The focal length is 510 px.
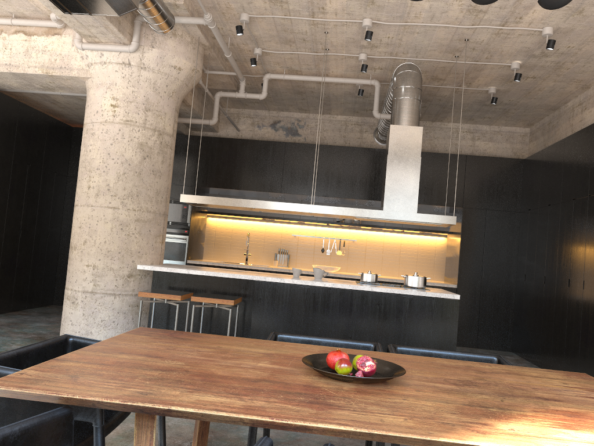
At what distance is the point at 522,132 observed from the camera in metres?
9.15

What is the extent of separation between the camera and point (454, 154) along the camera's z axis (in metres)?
8.20

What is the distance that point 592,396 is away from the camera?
218cm

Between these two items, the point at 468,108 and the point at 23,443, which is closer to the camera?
the point at 23,443

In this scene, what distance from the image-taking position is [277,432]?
11.7 ft

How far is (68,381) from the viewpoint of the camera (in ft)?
5.64

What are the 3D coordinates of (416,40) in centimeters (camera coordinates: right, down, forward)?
(138, -210, 595)

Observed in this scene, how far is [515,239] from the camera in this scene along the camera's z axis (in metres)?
8.05

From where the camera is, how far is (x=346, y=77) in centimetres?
738

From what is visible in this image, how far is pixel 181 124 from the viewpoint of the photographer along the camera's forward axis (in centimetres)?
902

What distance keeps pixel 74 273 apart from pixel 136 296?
0.73 m

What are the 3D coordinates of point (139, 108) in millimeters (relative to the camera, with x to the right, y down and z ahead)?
(-1784, -1291, 5828)

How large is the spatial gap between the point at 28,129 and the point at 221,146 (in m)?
2.87

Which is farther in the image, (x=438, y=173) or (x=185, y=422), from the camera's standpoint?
(x=438, y=173)

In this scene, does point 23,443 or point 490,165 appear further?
point 490,165

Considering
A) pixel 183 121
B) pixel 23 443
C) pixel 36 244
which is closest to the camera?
pixel 23 443

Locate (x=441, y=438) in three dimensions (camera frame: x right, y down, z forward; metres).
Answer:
(0.42, 0.62, 1.49)

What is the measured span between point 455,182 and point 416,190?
106 inches

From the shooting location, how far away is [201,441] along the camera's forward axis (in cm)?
252

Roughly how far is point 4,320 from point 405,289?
205 inches

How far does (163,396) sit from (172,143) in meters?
4.96

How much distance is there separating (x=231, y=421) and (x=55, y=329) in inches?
228

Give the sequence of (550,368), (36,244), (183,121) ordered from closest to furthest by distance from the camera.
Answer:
1. (550,368)
2. (183,121)
3. (36,244)
